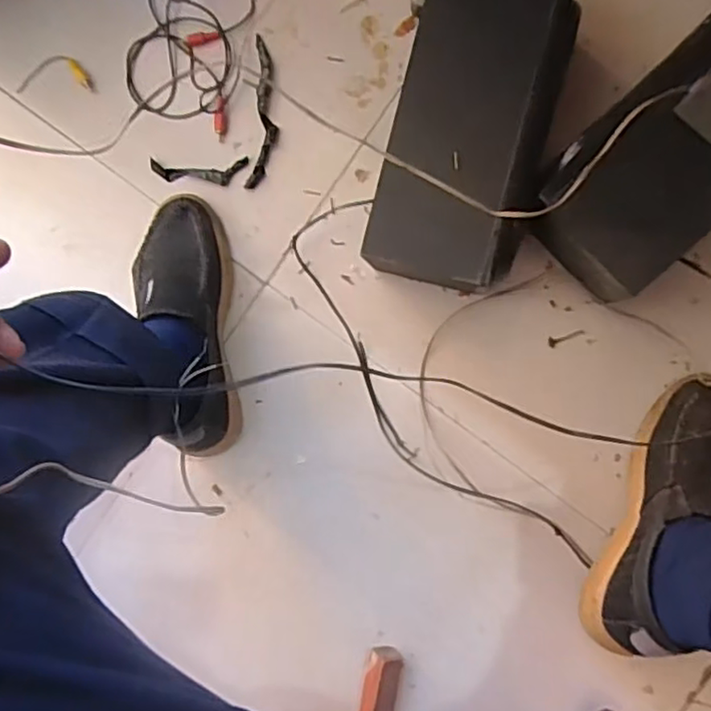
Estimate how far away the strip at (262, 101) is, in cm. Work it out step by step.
Edge pixels: (263, 39), (252, 189)
Real span ≈ 15.8 cm
Span in pixels = √((263 - 252)² + (189 - 39)²) = 150 px
Focal length ≈ 650 px
Depth = focal length × real span / span in pixels = 650 × 15.8 / 150 = 68.5 cm
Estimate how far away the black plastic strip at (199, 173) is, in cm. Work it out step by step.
Edge pixels: (149, 165), (248, 163)
Real span ≈ 10.5 cm
Span in pixels = √((248 - 149)² + (165 - 163)²) = 99 px
Depth = focal length × real span / span in pixels = 650 × 10.5 / 99 = 68.9 cm
